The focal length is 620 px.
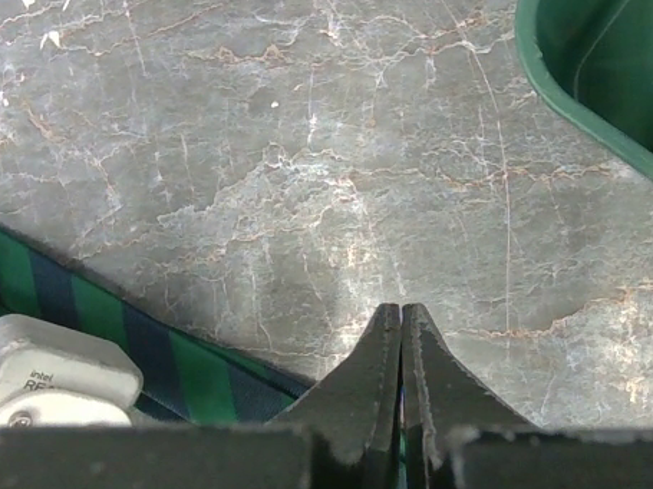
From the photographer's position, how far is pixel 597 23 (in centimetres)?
21.5

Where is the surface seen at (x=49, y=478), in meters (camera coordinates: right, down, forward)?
(-0.014, 0.012, 0.034)

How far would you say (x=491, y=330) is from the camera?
240 millimetres

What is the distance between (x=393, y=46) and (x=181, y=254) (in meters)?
0.133

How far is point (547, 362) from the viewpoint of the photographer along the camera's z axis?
0.760ft

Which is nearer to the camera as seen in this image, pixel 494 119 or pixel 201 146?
pixel 494 119

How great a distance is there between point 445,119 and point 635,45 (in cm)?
7.5

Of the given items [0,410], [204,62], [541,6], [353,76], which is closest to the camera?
[541,6]

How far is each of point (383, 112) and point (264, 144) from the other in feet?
0.181

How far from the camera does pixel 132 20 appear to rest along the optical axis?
0.981 feet

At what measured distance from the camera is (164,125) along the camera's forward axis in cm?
29.4

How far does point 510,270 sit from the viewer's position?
23.6 centimetres

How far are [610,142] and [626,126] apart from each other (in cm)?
8.4

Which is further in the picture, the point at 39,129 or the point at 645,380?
the point at 39,129

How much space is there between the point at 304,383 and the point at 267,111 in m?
0.119

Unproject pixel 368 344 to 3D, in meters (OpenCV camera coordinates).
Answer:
(0.008, 0.018, 0.113)

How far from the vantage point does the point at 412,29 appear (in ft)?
0.814

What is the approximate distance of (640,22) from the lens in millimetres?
213

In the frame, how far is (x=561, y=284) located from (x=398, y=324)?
0.418 ft

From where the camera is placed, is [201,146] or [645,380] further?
[201,146]

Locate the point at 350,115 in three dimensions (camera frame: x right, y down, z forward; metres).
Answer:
(0.011, -0.054, 0.260)

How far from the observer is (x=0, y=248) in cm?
31.8

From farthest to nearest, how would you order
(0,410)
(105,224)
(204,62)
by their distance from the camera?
(105,224)
(204,62)
(0,410)
